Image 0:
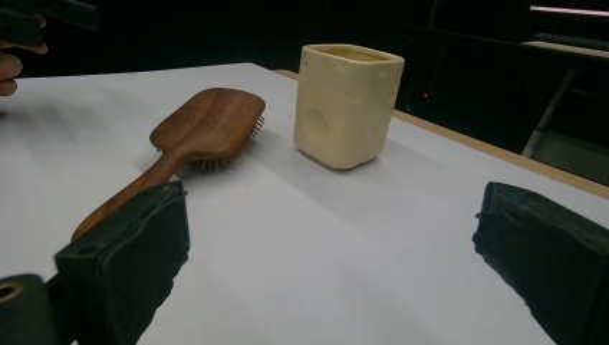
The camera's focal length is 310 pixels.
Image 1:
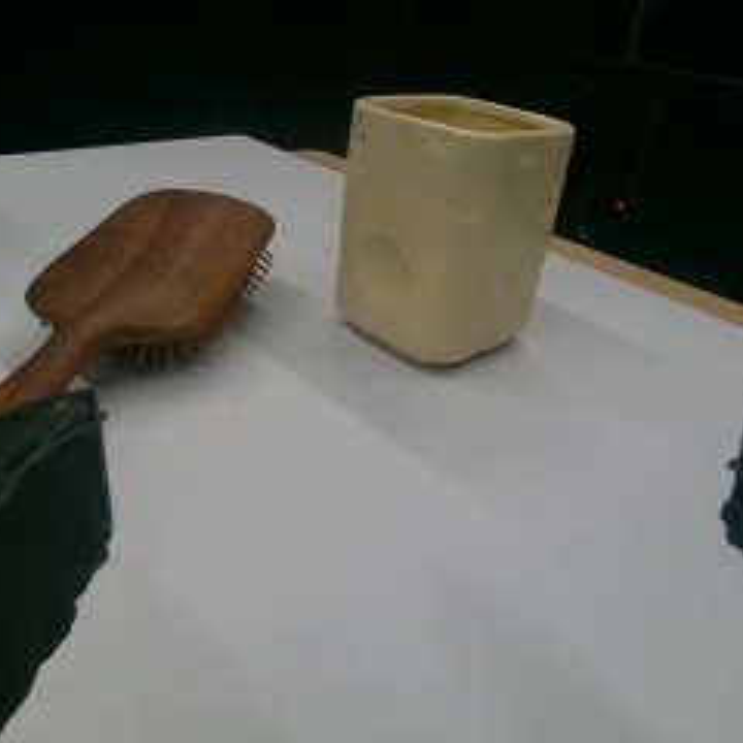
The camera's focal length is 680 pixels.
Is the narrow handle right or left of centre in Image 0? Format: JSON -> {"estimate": "left"}
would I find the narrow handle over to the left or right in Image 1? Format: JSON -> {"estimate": "left"}
